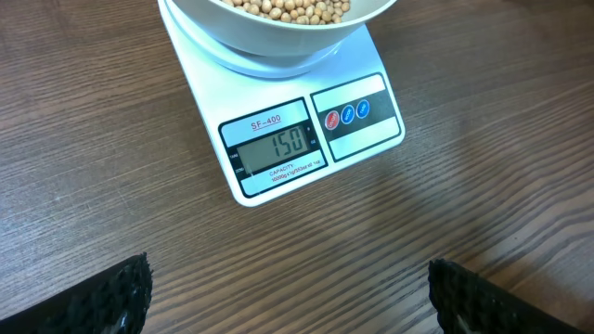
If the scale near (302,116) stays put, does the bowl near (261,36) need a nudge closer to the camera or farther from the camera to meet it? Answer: farther
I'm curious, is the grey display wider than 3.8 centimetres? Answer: no
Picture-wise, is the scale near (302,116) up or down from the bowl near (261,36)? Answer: down
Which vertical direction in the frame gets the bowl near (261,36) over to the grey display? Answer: down
